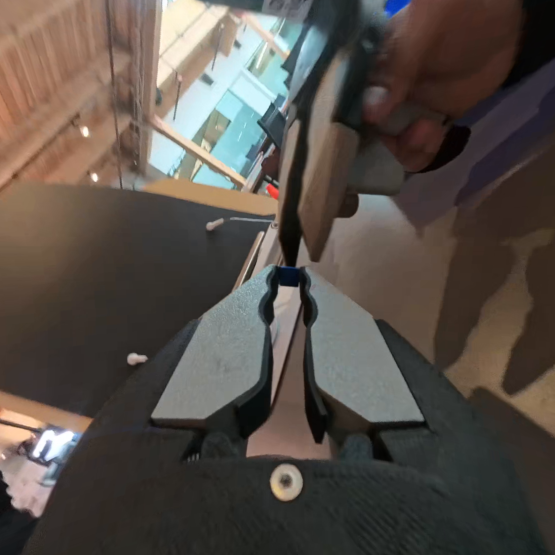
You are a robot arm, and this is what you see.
Which is closer: the small blue cube at x=288, y=276, the point at x=65, y=449?
[A] the small blue cube at x=288, y=276
[B] the point at x=65, y=449
A
For the point at x=141, y=505 and the point at x=379, y=379, whose distance to the camera is larger?
[A] the point at x=379, y=379
[B] the point at x=141, y=505
A
The point at x=312, y=162 vs the point at x=506, y=135, which is nearer the lens?
[A] the point at x=506, y=135
[B] the point at x=312, y=162
B
How far is the point at x=379, y=379 from the small blue cube at x=288, y=276?
[A] 0.075 m
[B] 0.035 m
[C] 0.016 m
A
What is the true 3D distance from the point at x=65, y=449 to the point at x=141, y=505?
[A] 2.204 m
[B] 1.133 m
[C] 8.331 m
[D] 4.285 m
A
Give me the depth of the point at x=401, y=191.
[A] 0.209 m
[B] 0.307 m
B
